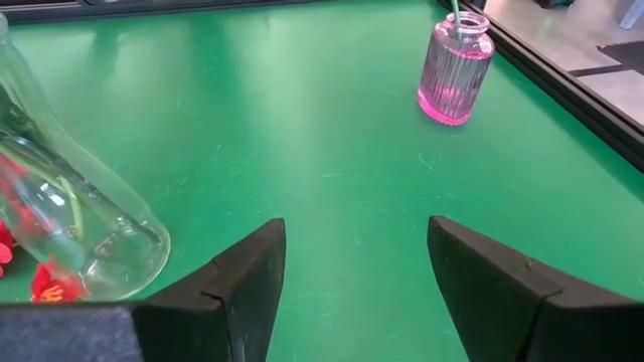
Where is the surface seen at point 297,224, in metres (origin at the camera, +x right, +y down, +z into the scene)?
(-0.017, 0.030, 0.228)

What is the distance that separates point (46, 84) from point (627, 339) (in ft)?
1.56

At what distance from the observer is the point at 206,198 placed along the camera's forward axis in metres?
0.24

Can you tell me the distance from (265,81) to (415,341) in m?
0.29

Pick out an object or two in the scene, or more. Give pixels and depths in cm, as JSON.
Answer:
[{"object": "small ribbed pink vase", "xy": [455, 68], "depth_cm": 28.5}]

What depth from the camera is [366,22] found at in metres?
0.46

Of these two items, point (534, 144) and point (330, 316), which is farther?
point (534, 144)

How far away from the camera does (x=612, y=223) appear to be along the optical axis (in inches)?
9.04

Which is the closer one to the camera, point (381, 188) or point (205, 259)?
point (205, 259)

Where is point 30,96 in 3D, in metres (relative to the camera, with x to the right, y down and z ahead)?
(-0.112, -0.033, 0.124)

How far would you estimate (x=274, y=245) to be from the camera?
8.7cm

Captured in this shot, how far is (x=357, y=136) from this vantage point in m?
0.29

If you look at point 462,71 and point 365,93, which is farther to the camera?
point 365,93

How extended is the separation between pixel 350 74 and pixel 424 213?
19.9 centimetres

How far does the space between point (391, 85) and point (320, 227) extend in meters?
0.20

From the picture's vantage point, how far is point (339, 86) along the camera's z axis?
348 mm

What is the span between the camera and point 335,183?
25.5cm

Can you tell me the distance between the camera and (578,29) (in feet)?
8.27
